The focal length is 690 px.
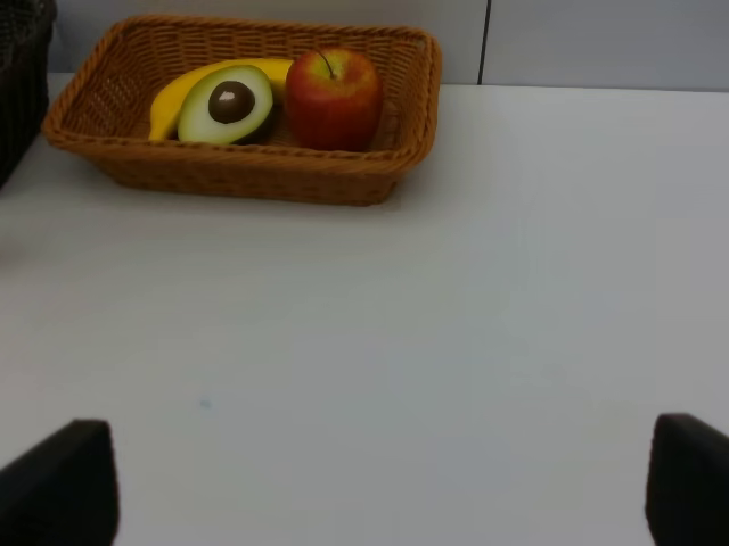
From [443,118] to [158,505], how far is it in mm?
429

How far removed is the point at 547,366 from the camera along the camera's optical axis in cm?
47.1

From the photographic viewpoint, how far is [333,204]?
1.884 feet

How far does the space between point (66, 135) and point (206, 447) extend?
26.2 centimetres

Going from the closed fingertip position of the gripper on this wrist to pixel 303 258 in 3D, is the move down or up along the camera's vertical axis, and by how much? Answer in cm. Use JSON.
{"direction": "up", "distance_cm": 4.2}

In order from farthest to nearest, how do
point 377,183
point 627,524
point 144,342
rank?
1. point 377,183
2. point 144,342
3. point 627,524

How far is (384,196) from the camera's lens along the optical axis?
1.846ft

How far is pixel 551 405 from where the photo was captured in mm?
451

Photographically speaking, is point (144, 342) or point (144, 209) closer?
point (144, 342)

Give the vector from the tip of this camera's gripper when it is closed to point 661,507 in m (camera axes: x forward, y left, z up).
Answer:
(0.000, -0.048, -0.010)

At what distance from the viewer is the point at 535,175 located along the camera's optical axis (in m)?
0.61

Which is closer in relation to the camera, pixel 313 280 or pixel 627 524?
pixel 627 524

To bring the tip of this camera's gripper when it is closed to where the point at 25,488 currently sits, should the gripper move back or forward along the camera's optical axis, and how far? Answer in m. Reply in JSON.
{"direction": "back", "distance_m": 0.025}

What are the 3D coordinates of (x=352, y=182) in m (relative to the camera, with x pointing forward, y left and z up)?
(0.541, 0.011, 0.072)

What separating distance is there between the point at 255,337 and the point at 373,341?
0.267 ft

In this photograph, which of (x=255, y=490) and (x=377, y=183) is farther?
(x=377, y=183)

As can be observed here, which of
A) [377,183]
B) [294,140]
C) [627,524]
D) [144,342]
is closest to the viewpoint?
[627,524]

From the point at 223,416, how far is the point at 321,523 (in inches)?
3.68

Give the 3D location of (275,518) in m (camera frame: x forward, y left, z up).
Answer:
(0.396, 0.052, -0.138)

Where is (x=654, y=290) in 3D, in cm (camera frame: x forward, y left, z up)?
(52.1, -21.4, -1.2)

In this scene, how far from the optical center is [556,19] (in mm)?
652

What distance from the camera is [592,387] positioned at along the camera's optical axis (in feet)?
1.51

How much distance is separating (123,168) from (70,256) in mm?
80

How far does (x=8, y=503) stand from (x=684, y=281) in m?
0.52

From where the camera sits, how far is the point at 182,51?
66.9cm

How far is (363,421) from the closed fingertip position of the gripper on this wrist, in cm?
32.5

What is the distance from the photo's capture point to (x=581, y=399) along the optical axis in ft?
1.49
